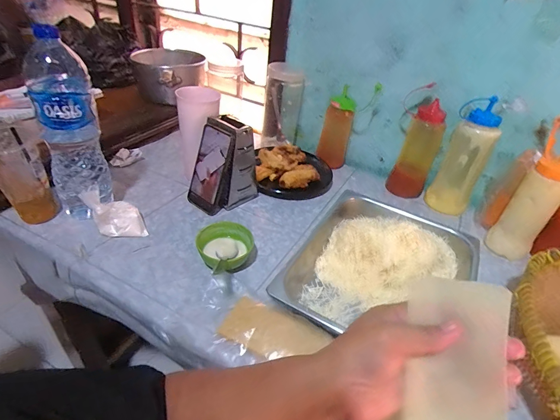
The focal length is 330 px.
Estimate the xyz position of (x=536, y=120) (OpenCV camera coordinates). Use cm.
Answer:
(51.1, -17.7, 65.5)

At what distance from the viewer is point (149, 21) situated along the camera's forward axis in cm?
101.6

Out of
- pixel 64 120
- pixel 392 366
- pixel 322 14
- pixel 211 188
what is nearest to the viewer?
pixel 392 366

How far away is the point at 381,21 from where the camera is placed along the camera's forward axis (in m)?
0.71

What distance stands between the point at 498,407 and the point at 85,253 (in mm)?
578

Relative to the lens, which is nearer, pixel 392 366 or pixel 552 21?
pixel 392 366

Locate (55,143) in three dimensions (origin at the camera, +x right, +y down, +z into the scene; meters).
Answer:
(-0.371, -0.110, 0.546)

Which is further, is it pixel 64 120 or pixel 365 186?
pixel 365 186

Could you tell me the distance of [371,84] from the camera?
0.78m

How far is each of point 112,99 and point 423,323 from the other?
925 millimetres

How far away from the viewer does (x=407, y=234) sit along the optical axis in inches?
21.31

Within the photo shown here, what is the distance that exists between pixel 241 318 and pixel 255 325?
0.081 ft

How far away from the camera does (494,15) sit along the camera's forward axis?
609mm

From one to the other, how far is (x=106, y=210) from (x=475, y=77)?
2.474ft

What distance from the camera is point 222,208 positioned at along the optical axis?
2.230 ft

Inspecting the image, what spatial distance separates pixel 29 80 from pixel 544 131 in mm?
924

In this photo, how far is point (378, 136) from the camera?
2.738 feet

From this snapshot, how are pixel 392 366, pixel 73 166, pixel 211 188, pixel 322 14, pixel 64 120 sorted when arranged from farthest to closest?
pixel 322 14 → pixel 211 188 → pixel 73 166 → pixel 64 120 → pixel 392 366

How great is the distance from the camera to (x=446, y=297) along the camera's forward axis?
0.842 ft

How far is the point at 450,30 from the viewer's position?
0.65 metres

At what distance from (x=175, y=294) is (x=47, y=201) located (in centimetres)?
29.2

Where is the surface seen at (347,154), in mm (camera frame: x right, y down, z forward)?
(181, -149, 883)

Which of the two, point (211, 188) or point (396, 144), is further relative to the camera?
point (396, 144)
